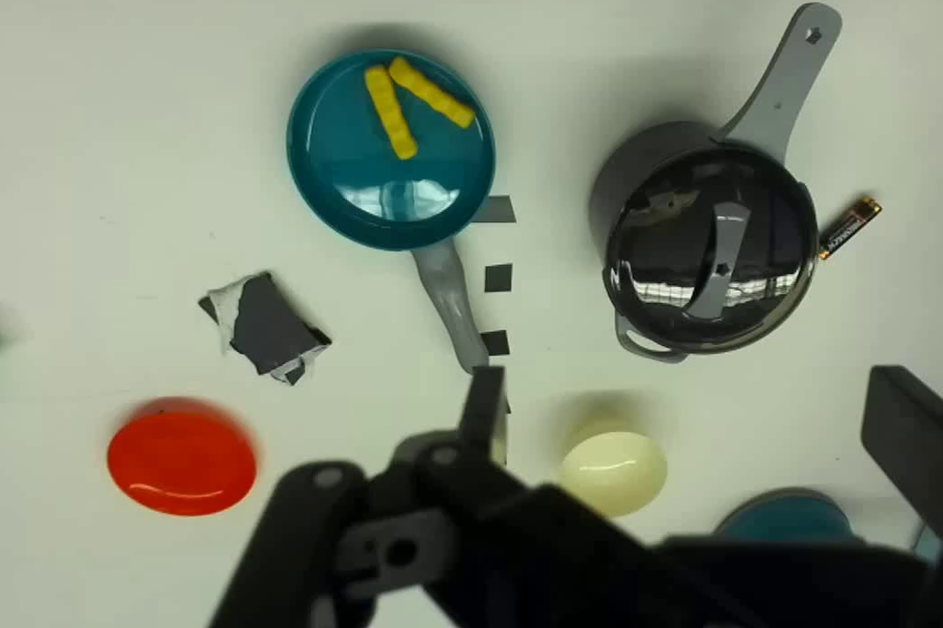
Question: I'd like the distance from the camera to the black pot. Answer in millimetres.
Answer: 340 mm

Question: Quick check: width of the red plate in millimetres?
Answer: 92 mm

